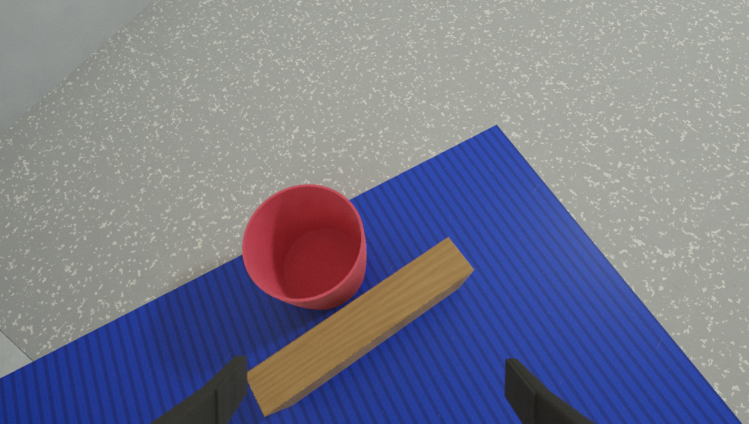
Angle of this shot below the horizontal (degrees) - 68 deg
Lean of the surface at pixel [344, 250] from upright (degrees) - 90 deg
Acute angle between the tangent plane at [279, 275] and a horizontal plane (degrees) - 83 deg
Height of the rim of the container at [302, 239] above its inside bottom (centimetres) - 10.6 cm
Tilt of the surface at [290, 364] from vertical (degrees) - 90 deg
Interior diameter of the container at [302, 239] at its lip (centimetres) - 11.2 cm
